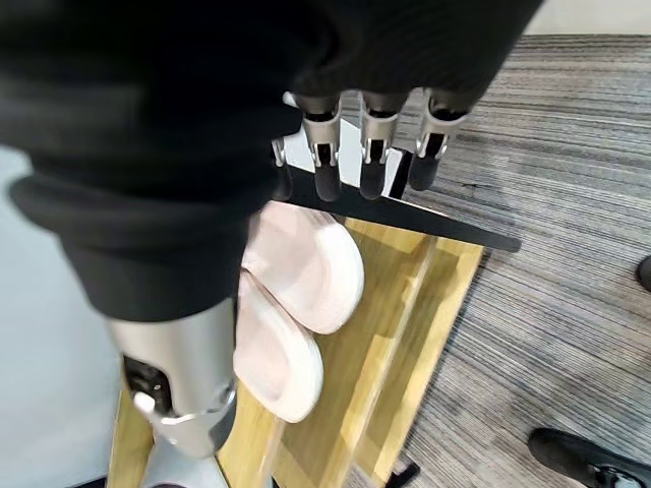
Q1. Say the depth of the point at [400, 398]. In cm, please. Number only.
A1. 64

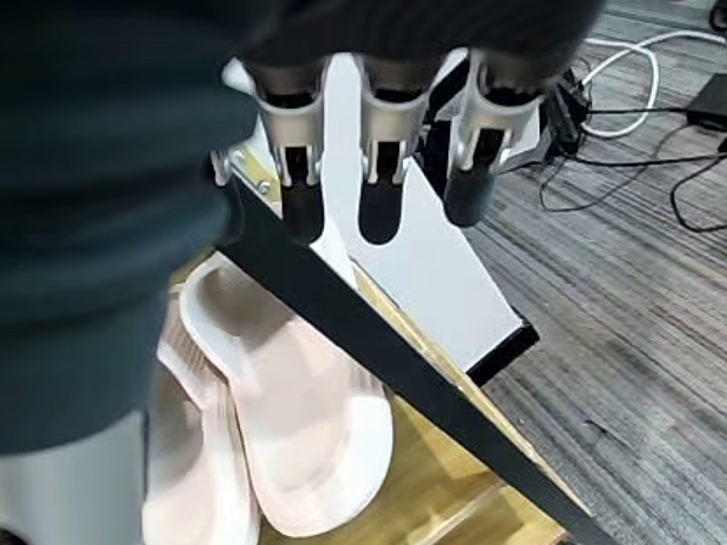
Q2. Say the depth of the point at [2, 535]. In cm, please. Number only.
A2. 6

